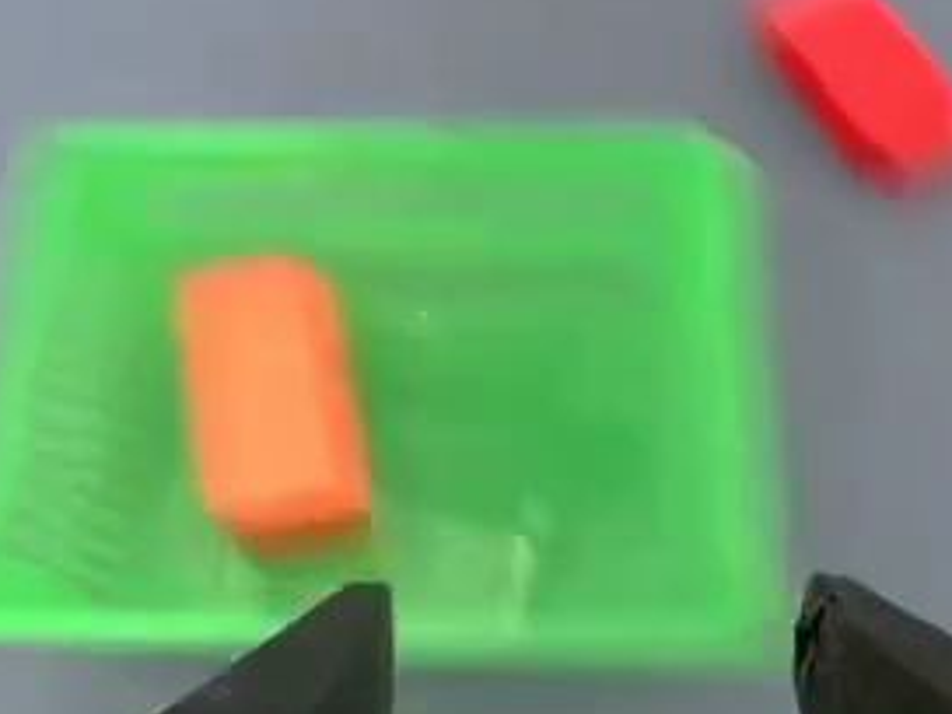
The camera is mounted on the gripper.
**Estimate the orange bar at [271, 393]'s real width, not how big it looks in the image.**
37 millimetres

**Could you estimate how far the green tray at [694, 407] is from the camera?**
243 millimetres

